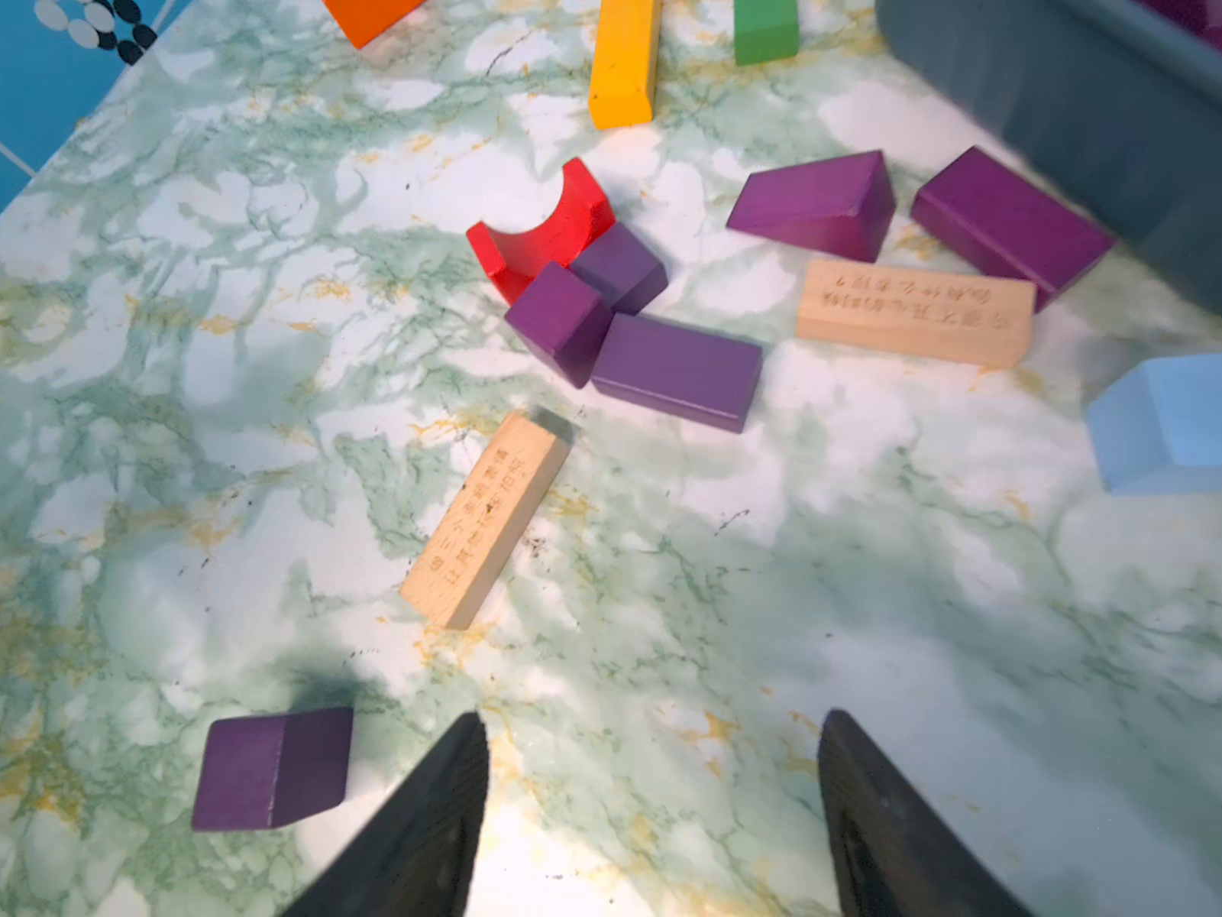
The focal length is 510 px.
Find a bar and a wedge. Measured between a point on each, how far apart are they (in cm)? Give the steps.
Bar: at (1003, 221), depth ≈ 18.7 cm
Wedge: at (821, 201), depth ≈ 20.0 cm
Gap across the image ≈ 6.3 cm
Depth gap = 20.0 - 18.7 = 1.3 cm
Straight-line distance = √(gap across the image² + depth gap²) = √(6.3² + 1.3²) = 6.4 cm
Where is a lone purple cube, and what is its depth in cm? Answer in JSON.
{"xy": [273, 766], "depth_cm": 16.4}
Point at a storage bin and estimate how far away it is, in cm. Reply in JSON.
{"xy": [1146, 120], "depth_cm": 14.9}
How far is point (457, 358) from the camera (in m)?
0.24
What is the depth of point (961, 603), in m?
0.16
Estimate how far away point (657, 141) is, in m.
0.25
